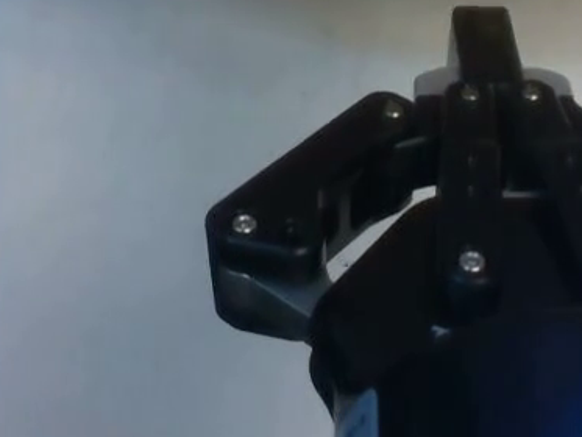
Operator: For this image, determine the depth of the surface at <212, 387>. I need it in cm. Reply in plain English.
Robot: Along the camera's viewing axis, the surface at <212, 387> is 46.3 centimeters out.
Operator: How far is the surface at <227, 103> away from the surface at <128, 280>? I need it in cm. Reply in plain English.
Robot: Straight-line distance, the surface at <227, 103> to the surface at <128, 280>: 9.8 centimeters.
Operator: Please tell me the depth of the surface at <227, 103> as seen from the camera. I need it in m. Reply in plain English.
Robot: The z-distance from the camera to the surface at <227, 103> is 0.426 meters.
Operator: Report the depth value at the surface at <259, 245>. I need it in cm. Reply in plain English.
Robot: From the viewpoint of this photo, the surface at <259, 245> is 16.5 centimeters away.
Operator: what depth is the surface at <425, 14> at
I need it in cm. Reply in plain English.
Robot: The range from the camera to the surface at <425, 14> is 40.2 centimeters.
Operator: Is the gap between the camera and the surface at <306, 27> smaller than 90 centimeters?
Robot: Yep.
